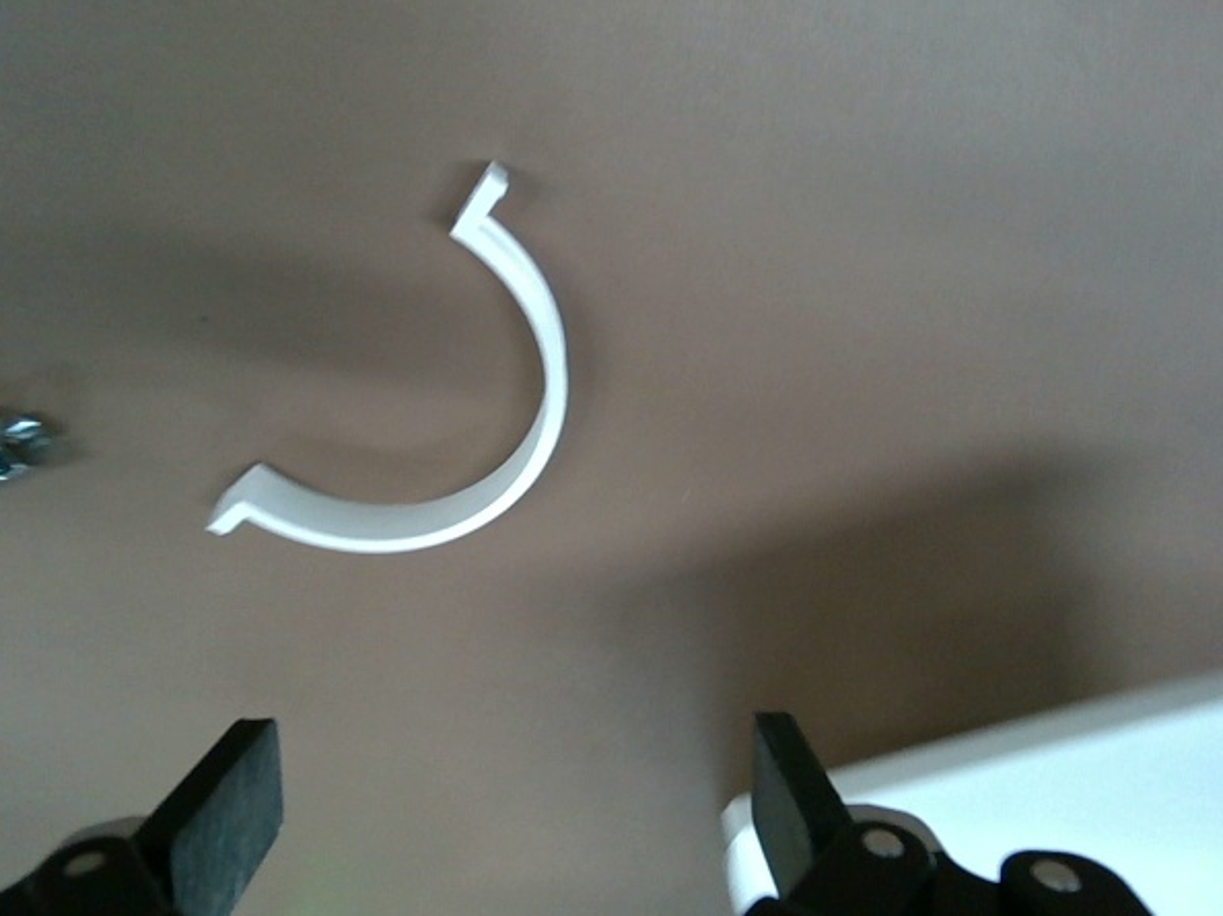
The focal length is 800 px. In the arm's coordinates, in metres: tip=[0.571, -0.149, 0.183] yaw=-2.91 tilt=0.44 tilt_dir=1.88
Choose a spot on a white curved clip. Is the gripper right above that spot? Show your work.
White curved clip: pixel (264, 499)
Where the gripper would land: (524, 353)
Gap right in the image ≈ -0.112 m
Gap up in the image ≈ -0.055 m
Image right, in the arm's axes = (cos(yaw), sin(yaw)) = (cos(-2.91), sin(-2.91)) = (-0.973, -0.230)
Image up, in the arm's axes = (-sin(yaw), cos(yaw)) = (0.230, -0.973)
Move = gap right × image right + gap up × image up = -0.112 × (-0.973, -0.230) + (-0.055) × (0.230, -0.973) = (0.096, 0.079) m
Goal = tip + move = (0.571, -0.149) + (0.096, 0.079) = (0.667, -0.070) m
Length of the move = √(0.096² + 0.079²) = 0.124 m
Lined up (within 0.02 m)? 0.124 ≥ 0.02, so no
